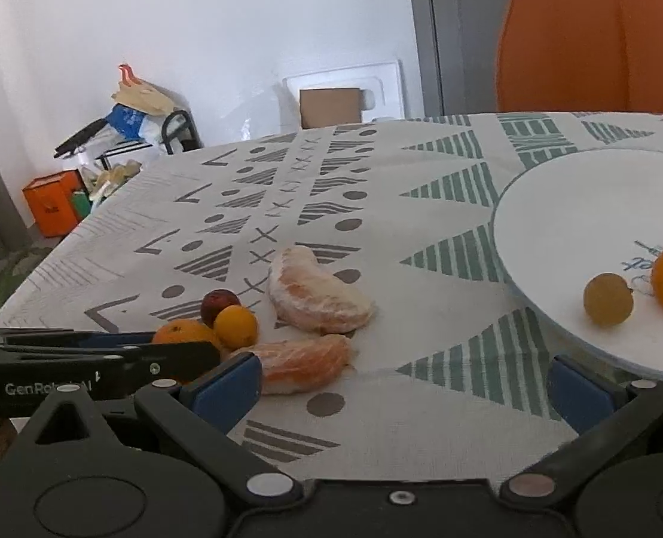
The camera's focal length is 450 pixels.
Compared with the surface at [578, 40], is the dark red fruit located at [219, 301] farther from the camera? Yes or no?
no
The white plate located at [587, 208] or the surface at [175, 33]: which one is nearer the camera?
white plate located at [587, 208]
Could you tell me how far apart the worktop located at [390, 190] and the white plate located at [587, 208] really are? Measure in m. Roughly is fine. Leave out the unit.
0.15
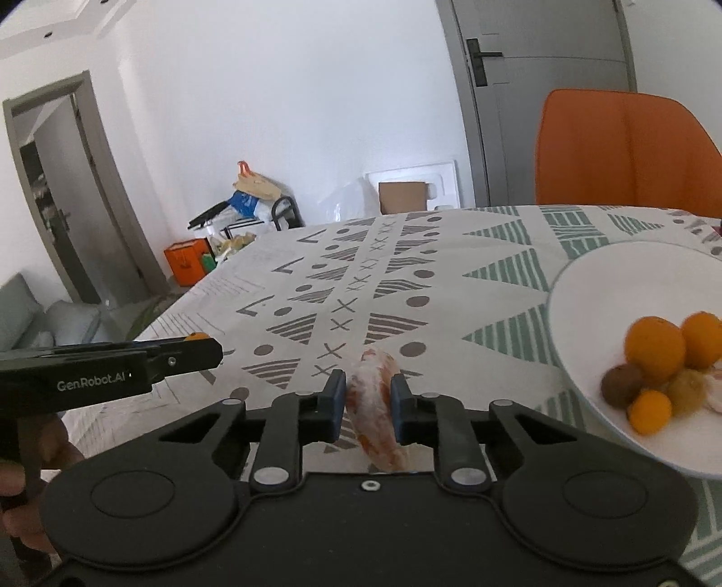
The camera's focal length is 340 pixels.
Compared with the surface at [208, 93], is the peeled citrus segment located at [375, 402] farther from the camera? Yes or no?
no
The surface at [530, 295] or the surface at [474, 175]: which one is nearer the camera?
surface at [530, 295]
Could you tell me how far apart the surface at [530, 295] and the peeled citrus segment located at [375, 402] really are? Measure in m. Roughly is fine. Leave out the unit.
0.18
